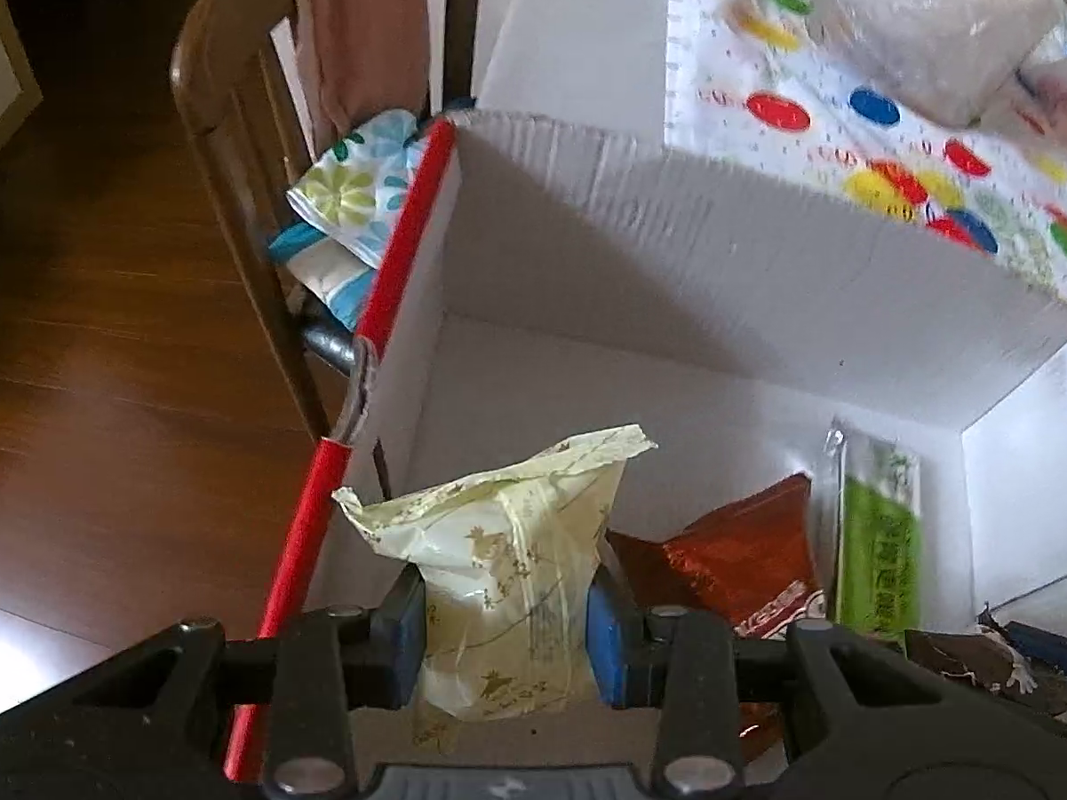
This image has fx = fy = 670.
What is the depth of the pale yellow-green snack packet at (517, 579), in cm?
14.2
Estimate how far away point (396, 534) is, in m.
0.131
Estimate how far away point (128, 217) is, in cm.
125.7
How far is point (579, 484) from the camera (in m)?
0.137
